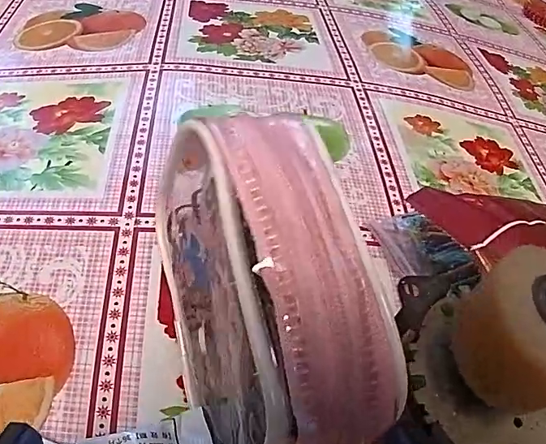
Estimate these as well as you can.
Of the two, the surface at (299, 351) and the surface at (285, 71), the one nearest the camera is the surface at (299, 351).
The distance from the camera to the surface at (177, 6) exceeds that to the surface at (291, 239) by 10 in.
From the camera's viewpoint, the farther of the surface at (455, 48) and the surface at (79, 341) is the surface at (455, 48).
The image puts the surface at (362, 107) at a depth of 11 in.
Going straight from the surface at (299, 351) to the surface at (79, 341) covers 4 in.
